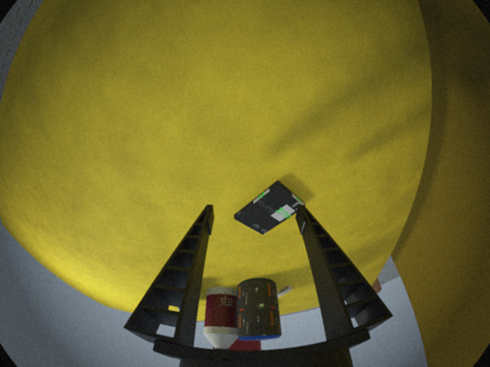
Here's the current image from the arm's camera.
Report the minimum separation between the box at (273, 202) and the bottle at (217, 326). 19.9 cm
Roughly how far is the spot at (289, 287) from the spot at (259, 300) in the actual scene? 9.6 cm
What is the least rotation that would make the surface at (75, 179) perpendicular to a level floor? 90 deg
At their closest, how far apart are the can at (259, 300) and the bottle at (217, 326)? 1.3 cm
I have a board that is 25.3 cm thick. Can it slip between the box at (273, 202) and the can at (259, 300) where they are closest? no
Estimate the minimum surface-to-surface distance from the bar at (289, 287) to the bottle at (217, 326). 7.8 cm
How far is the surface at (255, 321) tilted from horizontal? 90 deg
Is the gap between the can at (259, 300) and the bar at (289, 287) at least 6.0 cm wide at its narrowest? no
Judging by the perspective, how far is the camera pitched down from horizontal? 52 deg
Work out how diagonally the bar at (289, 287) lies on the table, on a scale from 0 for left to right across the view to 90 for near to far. 67 deg
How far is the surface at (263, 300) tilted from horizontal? 90 deg
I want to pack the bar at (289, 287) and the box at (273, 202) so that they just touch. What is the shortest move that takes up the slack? 20.6 cm
